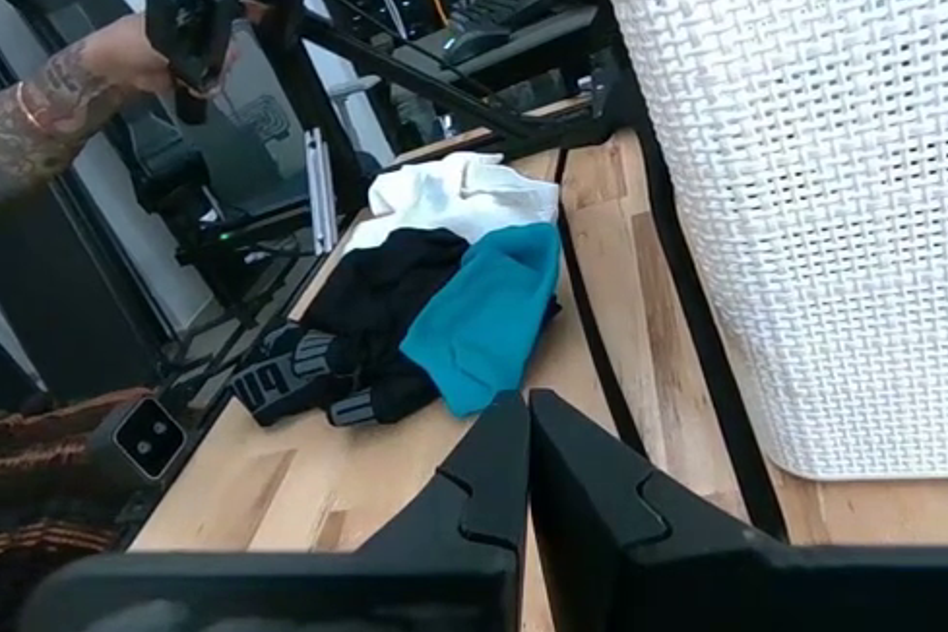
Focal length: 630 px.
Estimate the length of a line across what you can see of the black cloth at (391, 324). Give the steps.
Actual span ≈ 15.5 cm
Endpoints: (315, 405), (469, 244)
Apparent span = √((469 - 315)² + (405 - 244)²) = 223 px
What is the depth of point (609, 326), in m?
0.39
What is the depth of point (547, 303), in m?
0.39
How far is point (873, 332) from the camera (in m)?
0.19
